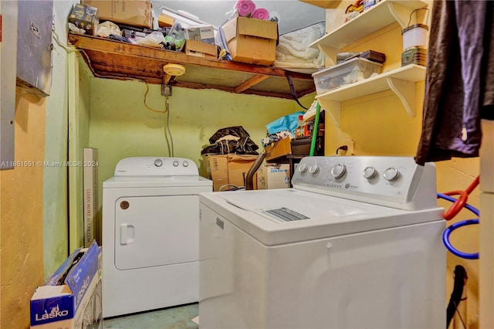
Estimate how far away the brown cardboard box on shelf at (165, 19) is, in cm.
216.6
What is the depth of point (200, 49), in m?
2.051
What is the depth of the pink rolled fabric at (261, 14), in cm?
204.7
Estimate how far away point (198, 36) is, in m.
2.115
